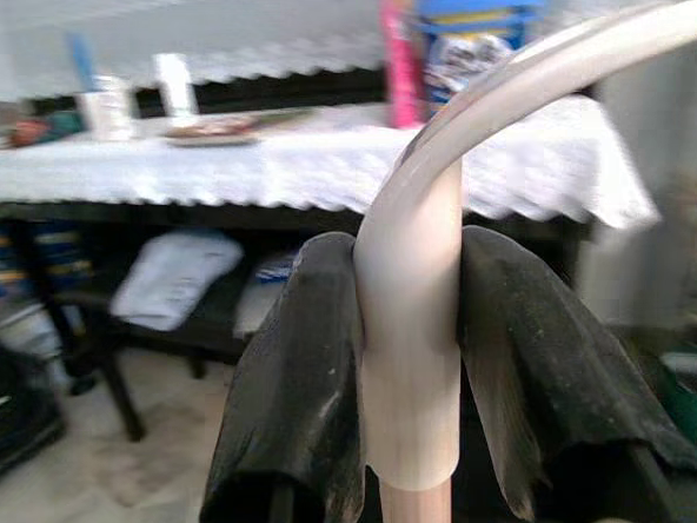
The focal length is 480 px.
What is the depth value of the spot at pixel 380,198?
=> ~3.3 inches
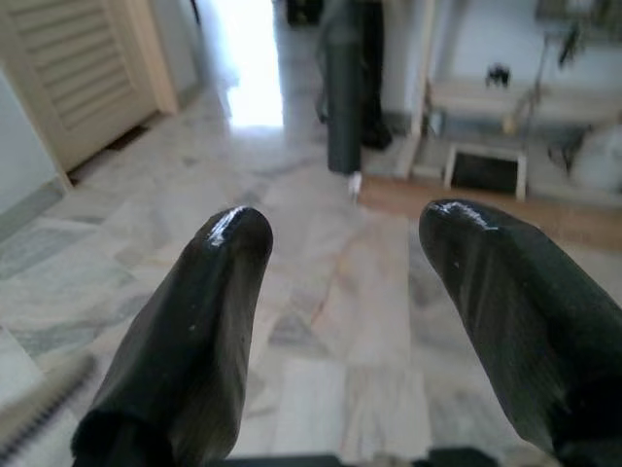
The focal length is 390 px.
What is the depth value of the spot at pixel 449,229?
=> ~3.5 inches
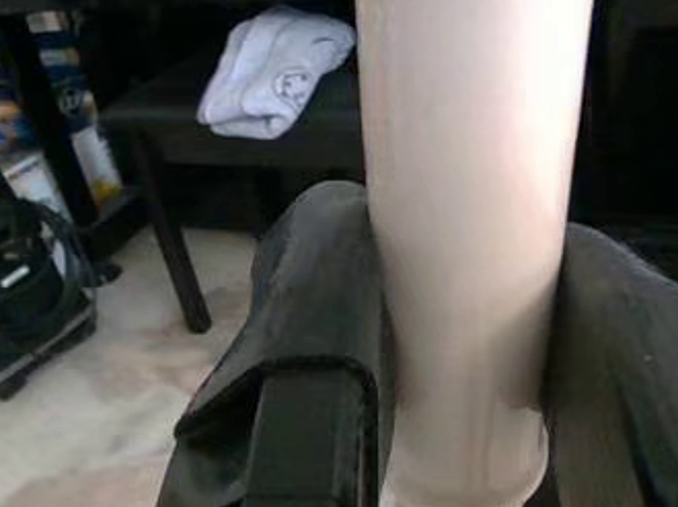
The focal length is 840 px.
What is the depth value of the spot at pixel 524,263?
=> ~3.2 inches
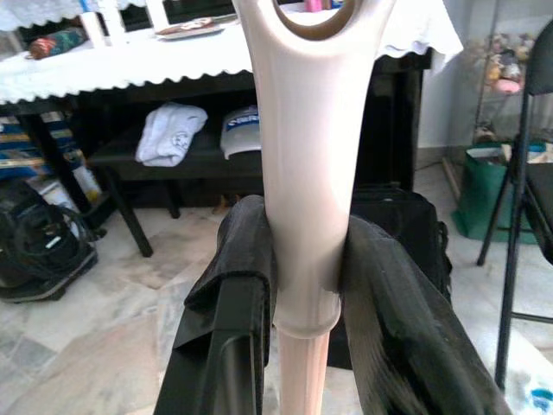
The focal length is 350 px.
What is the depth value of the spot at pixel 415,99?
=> ~38.2 inches
